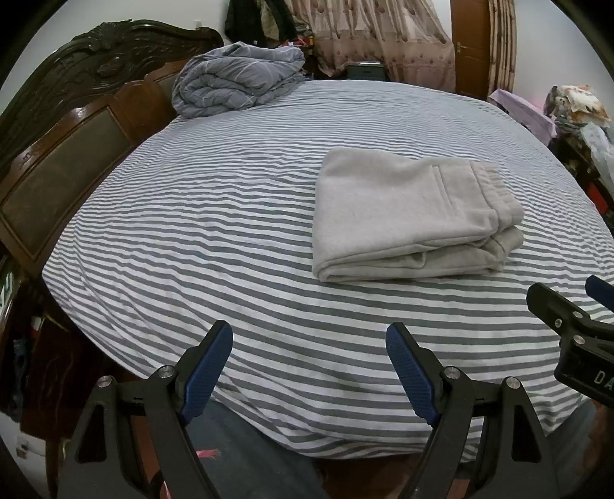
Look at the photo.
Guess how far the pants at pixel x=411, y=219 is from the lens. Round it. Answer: 26 cm
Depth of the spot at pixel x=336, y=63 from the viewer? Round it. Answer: 239 cm
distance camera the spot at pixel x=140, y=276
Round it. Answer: 31 cm
